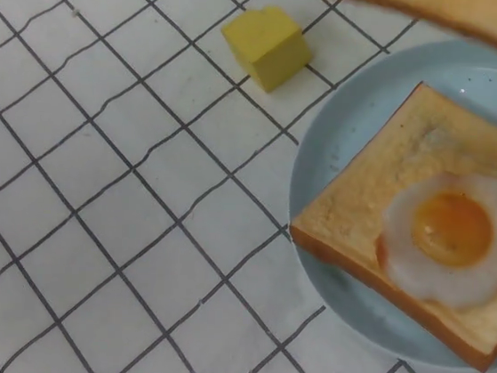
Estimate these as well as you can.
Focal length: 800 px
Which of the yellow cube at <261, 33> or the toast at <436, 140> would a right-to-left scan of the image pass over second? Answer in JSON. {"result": "the yellow cube"}
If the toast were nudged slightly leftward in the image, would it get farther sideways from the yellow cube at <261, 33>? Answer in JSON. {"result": "no"}
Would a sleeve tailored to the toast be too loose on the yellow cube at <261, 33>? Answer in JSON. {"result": "yes"}
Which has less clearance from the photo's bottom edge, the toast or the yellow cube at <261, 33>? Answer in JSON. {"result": "the toast"}
